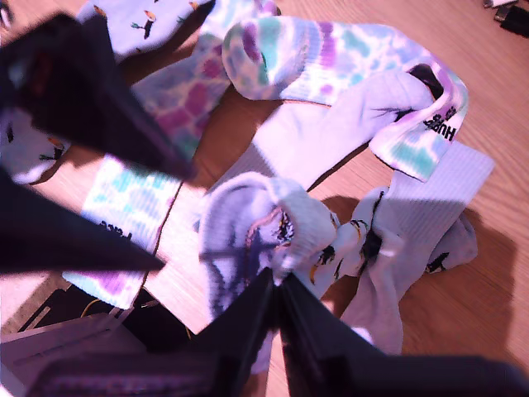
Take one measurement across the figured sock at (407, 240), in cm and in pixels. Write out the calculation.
Real size: about 18.1 cm
Edge pixels: (364, 327), (457, 142)
Size in the image = sqrt((457 - 364)^2 + (327 - 142)^2) = 207 px
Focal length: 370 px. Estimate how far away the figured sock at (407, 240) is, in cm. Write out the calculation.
Depth = focal length * real size / size in the image = 370 * 18.1 / 207 = 32.4 cm
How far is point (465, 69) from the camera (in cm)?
35.0
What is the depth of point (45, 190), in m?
0.344
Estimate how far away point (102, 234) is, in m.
0.138
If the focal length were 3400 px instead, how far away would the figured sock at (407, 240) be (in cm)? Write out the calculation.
Depth = focal length * real size / size in the image = 3400 * 18.1 / 207 = 297.3 cm
